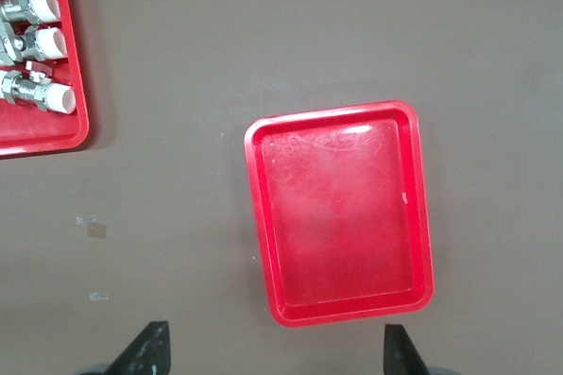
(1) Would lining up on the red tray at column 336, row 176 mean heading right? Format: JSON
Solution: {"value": true}
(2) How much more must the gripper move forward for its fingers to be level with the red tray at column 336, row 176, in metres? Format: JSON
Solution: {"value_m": 0.429}
